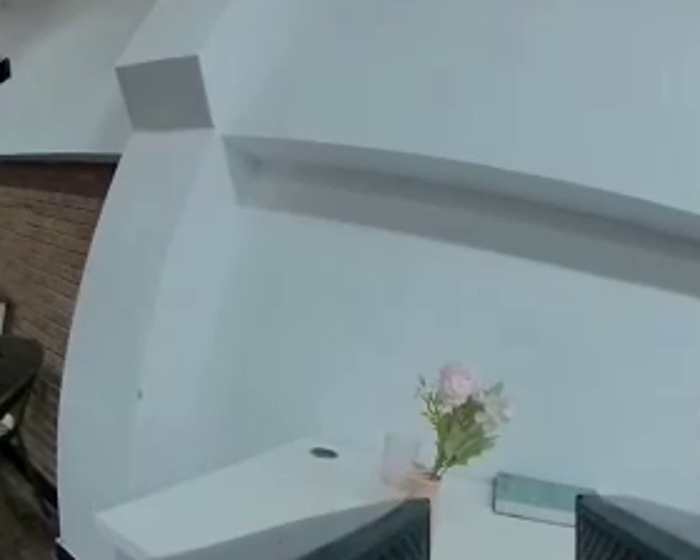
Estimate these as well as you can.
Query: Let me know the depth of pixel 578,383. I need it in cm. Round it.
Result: The camera is 75 cm from pixel 578,383.
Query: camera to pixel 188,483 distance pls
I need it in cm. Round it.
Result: It's about 61 cm away.
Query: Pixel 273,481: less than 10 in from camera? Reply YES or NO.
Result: NO
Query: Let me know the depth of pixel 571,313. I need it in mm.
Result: Pixel 571,313 sits about 791 mm away.
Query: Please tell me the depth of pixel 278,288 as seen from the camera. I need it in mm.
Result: Its depth is about 1128 mm.
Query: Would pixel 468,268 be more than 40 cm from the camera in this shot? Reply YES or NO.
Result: YES
